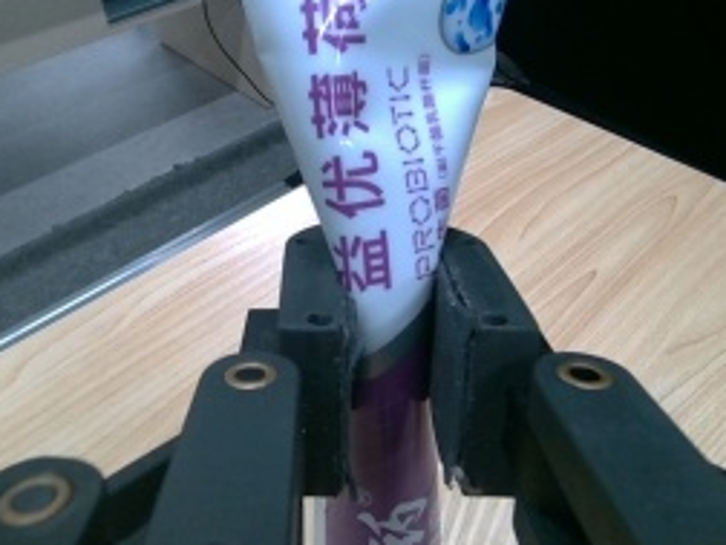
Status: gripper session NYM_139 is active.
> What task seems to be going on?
Gripping or picking up a tube
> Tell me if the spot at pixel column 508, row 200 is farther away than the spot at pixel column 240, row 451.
Yep.
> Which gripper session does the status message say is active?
The active gripper session is NYM_139.
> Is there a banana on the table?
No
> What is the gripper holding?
A white and purple toothpaste tube
